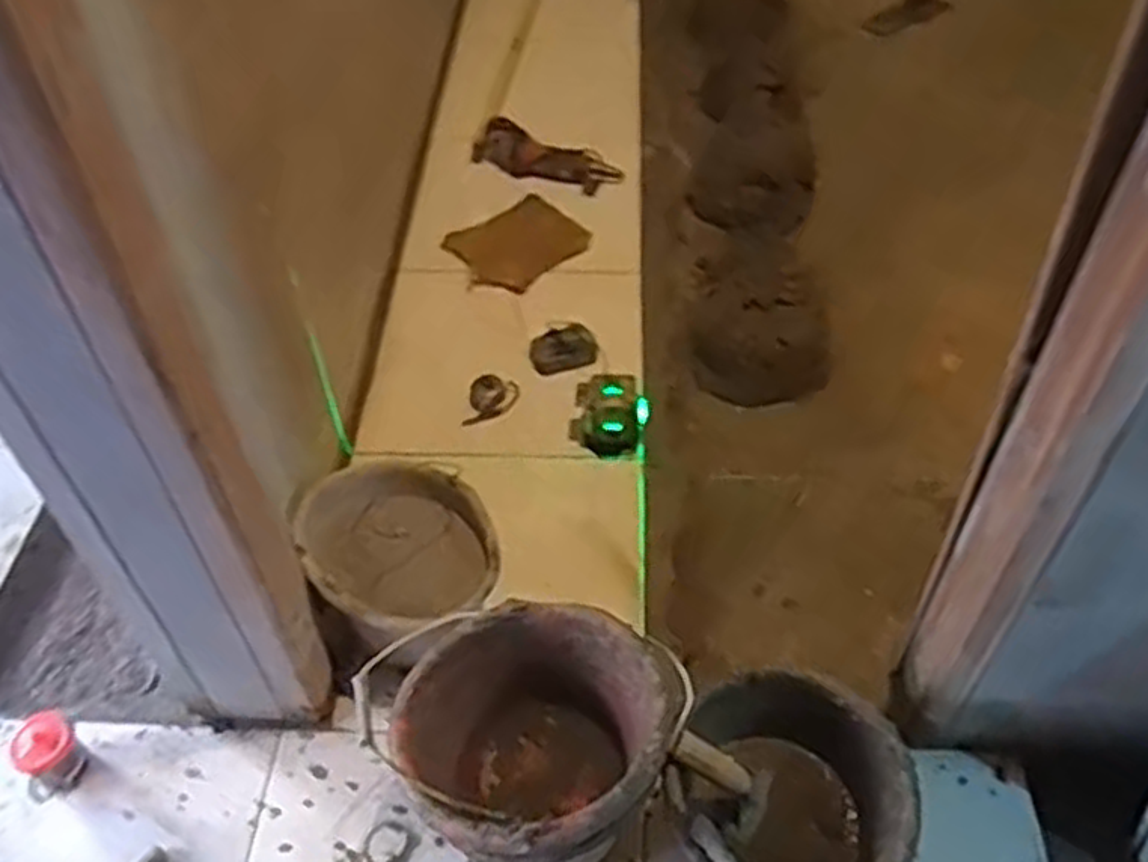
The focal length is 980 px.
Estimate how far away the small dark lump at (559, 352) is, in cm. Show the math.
Edge pixels: (528, 358), (596, 340)
Actual size ≈ 12.8 cm
Apparent size = sqrt((596 - 528)^2 + (358 - 340)^2) = 70 px
Depth = focal length * actual size / apparent size = 980 * 12.8 / 70 = 179.2 cm
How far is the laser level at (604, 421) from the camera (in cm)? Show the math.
Edge pixels: (608, 373), (608, 459)
Actual size ≈ 14.4 cm
Apparent size = 459 - 373 = 86 px
Depth = focal length * actual size / apparent size = 980 * 14.4 / 86 = 164.1 cm
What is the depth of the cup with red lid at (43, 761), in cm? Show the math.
Edge pixels: (31, 715), (68, 791)
Actual size ≈ 11.3 cm
Apparent size = sqrt((68 - 31)^2 + (791 - 715)^2) = 85 px
Depth = focal length * actual size / apparent size = 980 * 11.3 / 85 = 130.3 cm
